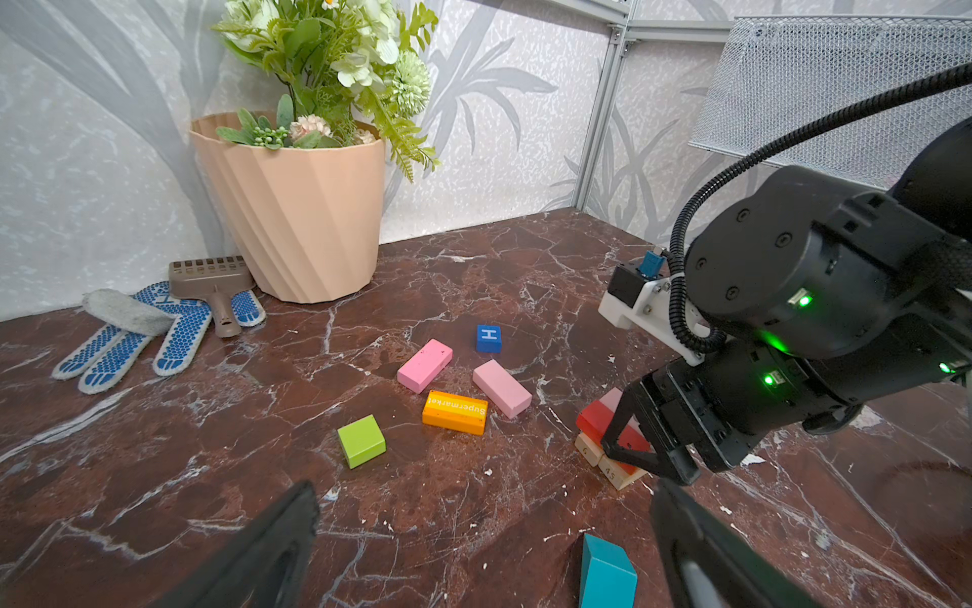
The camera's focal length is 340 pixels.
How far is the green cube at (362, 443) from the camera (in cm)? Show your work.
True size ≈ 3.2 cm
Edge pixels: (353, 422), (370, 459)
Size in pixels = √((370 - 353)² + (459 - 422)²) = 41 px
Distance from the camera = focal length × true size / size in pixels = 340 × 3.2 / 41 = 26.5 cm
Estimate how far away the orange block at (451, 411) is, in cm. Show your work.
True size ≈ 5.7 cm
Edge pixels: (425, 406), (485, 418)
Size in pixels = √((485 - 425)² + (418 - 406)²) = 61 px
Distance from the camera = focal length × true size / size in pixels = 340 × 5.7 / 61 = 31.8 cm
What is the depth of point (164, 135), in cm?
40.3
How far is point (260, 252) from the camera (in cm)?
38.7
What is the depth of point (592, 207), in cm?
94.5
